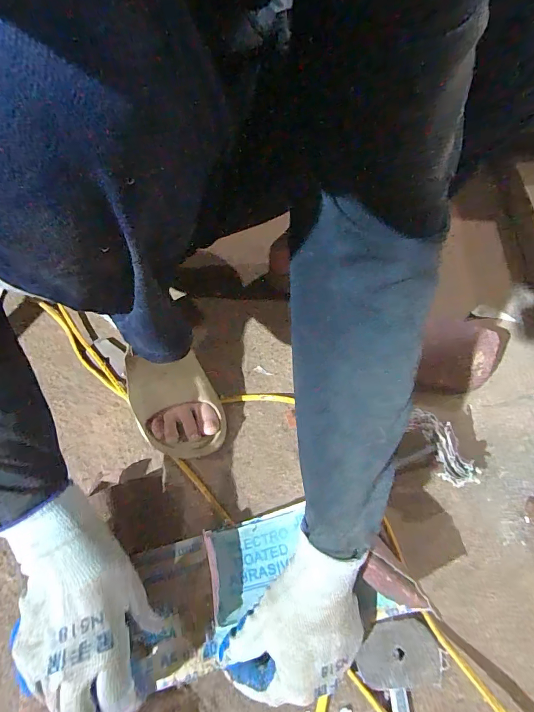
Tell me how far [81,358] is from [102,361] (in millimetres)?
30

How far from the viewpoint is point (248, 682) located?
29.1 centimetres

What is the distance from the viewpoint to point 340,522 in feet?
0.83

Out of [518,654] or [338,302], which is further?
[518,654]

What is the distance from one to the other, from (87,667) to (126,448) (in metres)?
0.22

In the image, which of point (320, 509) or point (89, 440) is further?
point (89, 440)

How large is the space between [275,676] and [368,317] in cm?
26.4

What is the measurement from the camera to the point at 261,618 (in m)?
0.28

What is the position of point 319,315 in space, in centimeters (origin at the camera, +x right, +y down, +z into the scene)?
(3.7, -2.8, 26.3)

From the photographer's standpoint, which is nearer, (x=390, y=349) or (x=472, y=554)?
(x=390, y=349)

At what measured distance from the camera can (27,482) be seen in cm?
27.5

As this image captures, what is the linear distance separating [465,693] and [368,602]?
0.10 metres

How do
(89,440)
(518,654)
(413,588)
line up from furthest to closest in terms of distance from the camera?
1. (89,440)
2. (518,654)
3. (413,588)

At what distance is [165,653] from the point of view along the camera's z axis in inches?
12.84

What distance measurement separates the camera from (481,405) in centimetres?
47.1

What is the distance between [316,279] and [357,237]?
0.04 m

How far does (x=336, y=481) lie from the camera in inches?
10.09

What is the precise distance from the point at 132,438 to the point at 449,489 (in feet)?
1.18

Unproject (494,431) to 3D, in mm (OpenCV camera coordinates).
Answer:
(269, 90, 450)

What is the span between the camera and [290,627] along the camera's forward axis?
267 millimetres

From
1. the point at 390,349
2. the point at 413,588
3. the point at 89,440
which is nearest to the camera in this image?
the point at 390,349

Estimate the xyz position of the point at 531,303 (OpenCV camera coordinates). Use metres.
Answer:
(0.398, -0.079, 0.573)

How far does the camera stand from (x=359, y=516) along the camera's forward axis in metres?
0.26
